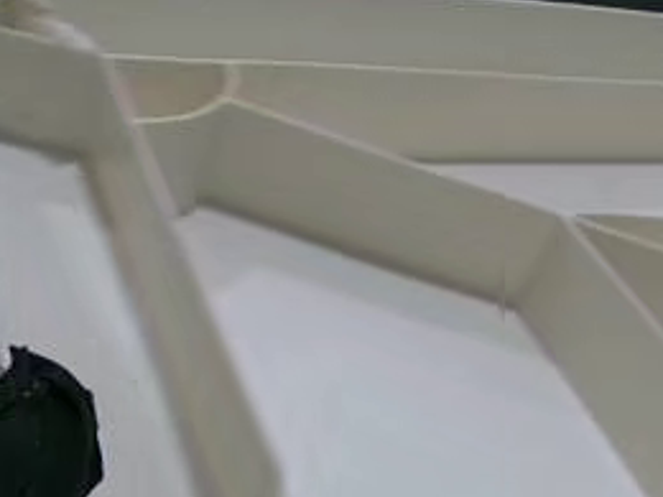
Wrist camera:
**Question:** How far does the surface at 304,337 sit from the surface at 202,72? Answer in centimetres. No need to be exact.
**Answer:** 8 centimeters

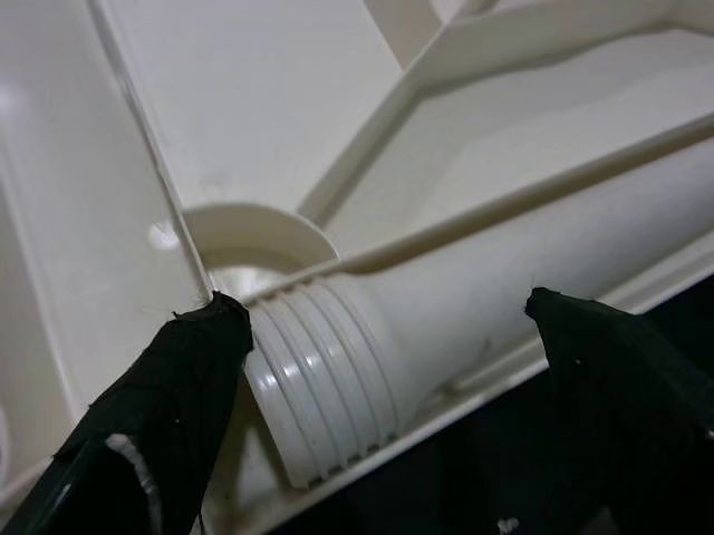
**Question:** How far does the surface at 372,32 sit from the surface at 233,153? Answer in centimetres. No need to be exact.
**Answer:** 9 centimeters

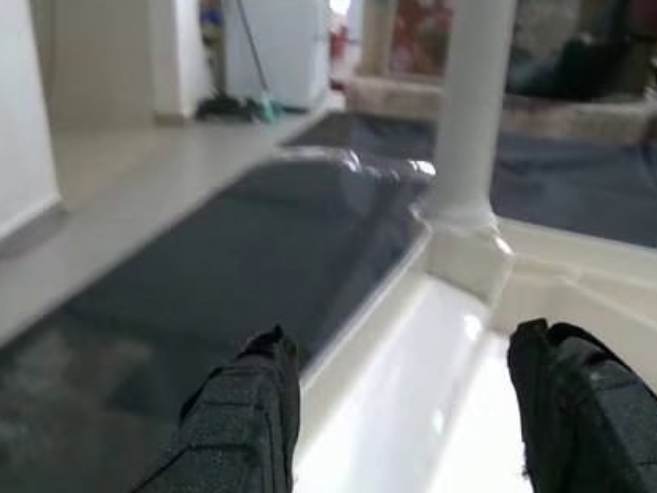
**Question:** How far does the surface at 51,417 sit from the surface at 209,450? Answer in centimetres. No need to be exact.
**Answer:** 23 centimeters

